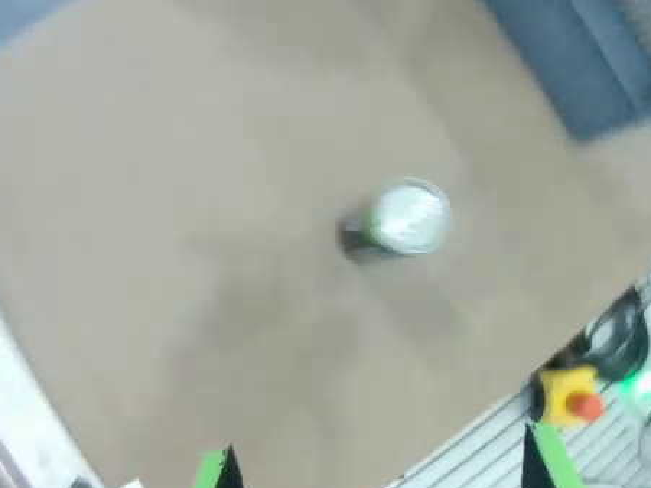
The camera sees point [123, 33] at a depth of 479 millimeters.
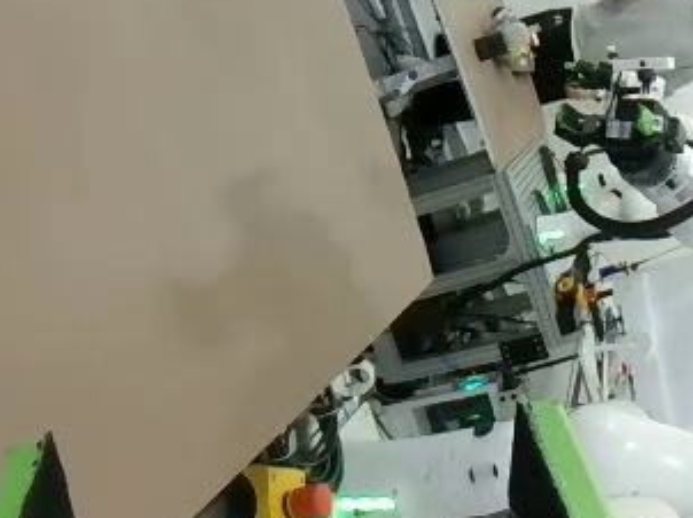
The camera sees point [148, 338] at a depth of 589 millimeters.
